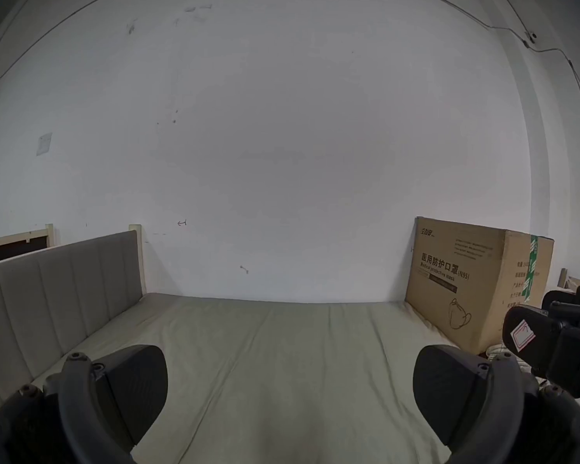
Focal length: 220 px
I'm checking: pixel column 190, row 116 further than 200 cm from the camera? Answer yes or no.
No

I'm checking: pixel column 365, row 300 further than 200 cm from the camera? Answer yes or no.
No

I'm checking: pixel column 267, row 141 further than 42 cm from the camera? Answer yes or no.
Yes

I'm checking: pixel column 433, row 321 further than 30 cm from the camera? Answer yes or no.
Yes

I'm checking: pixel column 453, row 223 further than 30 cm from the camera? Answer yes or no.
Yes

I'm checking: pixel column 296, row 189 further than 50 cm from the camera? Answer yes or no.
Yes

